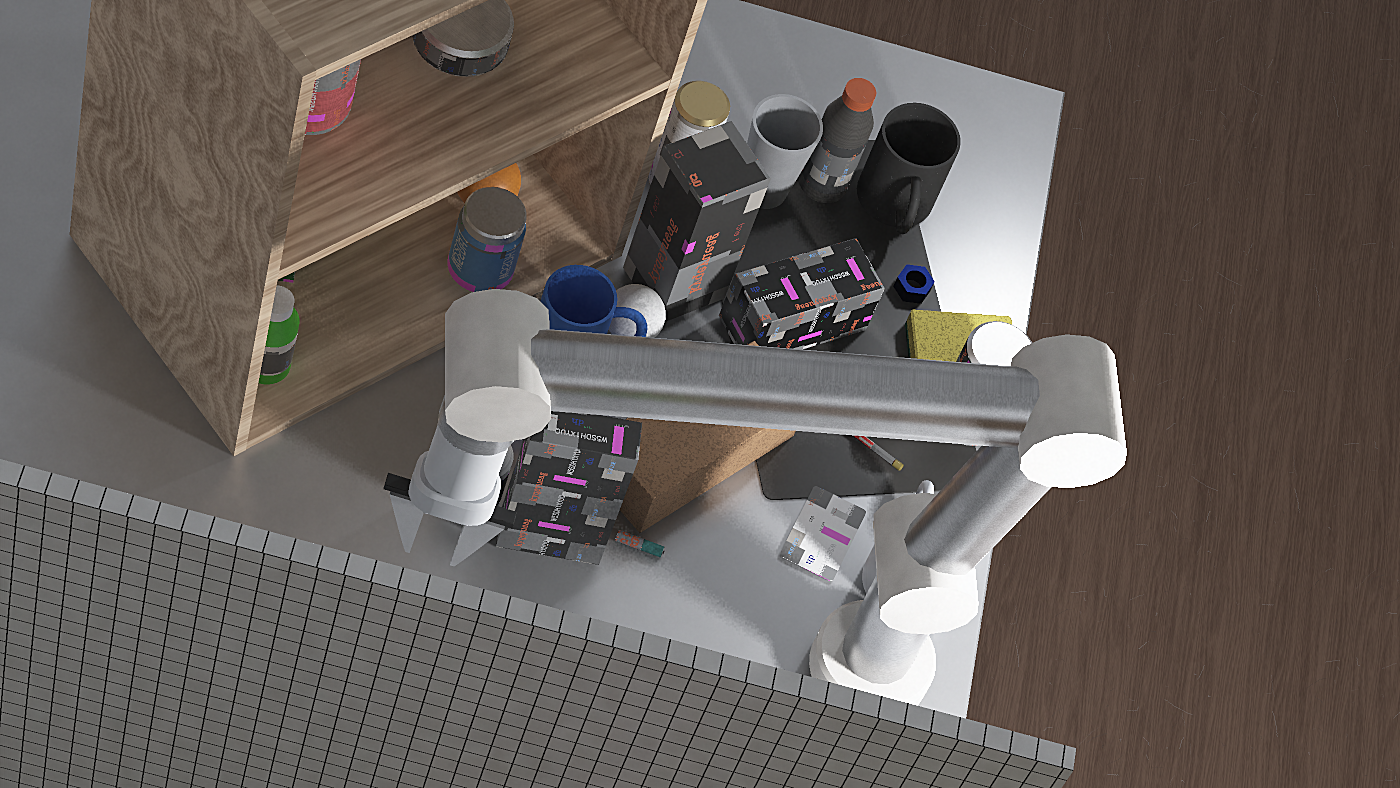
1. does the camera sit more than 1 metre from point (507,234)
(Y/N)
Y
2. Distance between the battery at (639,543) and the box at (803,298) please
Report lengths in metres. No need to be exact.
0.3 metres
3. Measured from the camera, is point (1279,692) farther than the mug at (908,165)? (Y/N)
Y
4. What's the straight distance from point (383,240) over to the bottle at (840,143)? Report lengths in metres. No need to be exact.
0.4 metres
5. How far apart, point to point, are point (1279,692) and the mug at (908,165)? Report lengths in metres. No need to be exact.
1.1 metres
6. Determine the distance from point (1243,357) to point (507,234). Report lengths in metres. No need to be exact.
1.5 metres
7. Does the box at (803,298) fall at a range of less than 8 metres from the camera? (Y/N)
Y
